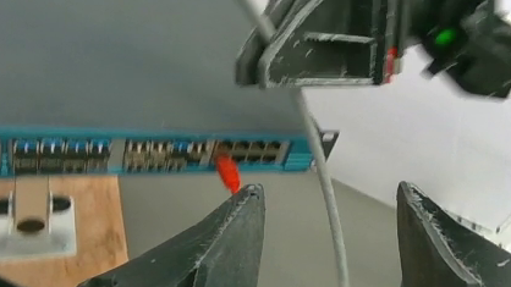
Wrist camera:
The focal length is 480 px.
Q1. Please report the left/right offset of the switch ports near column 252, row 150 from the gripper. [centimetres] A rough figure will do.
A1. 6 left

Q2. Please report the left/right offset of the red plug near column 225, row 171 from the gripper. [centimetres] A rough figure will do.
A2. 8 left

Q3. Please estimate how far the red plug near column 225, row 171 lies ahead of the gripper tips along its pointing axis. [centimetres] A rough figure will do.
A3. 13

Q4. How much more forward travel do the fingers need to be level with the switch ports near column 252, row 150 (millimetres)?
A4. 160

